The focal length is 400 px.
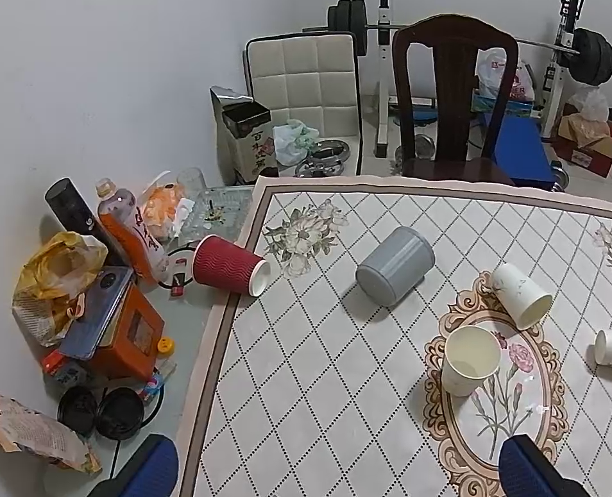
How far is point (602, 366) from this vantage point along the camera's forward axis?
462 mm

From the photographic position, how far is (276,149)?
1.31 metres

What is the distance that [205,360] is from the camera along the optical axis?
578mm

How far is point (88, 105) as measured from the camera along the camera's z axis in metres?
0.65

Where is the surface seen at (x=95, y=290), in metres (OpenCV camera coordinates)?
(-0.327, 0.052, 0.546)

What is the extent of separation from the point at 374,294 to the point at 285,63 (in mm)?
1105

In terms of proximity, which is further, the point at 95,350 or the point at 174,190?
the point at 174,190

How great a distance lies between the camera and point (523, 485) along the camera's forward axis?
80mm

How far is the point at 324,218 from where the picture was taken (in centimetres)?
74.7

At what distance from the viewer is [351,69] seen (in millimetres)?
1331

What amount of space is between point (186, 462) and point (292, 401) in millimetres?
176

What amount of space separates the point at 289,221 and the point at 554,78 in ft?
6.59

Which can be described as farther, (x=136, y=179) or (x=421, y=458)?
(x=136, y=179)

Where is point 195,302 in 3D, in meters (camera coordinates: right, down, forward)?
(-0.192, 0.089, 0.662)

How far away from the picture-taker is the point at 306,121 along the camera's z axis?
4.858 feet

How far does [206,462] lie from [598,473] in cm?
55.3

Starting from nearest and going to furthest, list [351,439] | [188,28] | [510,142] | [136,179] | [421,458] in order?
[421,458]
[351,439]
[136,179]
[188,28]
[510,142]

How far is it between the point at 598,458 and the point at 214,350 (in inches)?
23.63

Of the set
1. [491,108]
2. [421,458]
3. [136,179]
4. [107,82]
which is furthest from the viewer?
[491,108]

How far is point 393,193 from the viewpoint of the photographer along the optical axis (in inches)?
30.37

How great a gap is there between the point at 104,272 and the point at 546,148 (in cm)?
235.4

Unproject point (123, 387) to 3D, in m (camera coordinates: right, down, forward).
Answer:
(-0.297, 0.209, 0.554)

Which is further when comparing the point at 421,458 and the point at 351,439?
the point at 351,439
